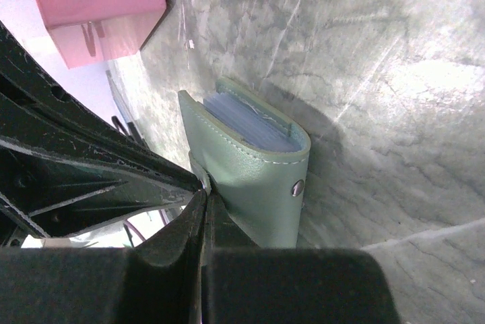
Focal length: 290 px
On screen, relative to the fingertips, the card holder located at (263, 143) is higher.
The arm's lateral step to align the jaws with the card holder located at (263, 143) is 2 centimetres to the right.
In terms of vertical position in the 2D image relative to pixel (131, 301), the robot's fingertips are further up.
